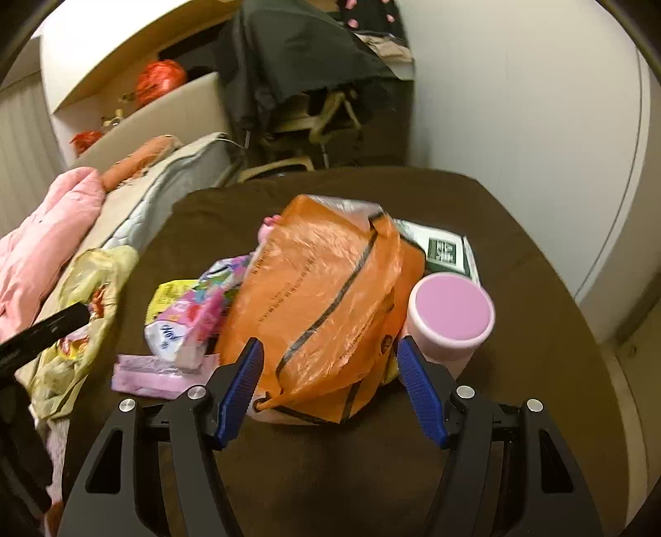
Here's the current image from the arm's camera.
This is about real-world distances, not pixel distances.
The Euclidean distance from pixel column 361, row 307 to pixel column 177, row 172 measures 32.5 in.
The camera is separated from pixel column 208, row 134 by 40.3 in.
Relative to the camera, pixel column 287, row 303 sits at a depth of 6.1 in.
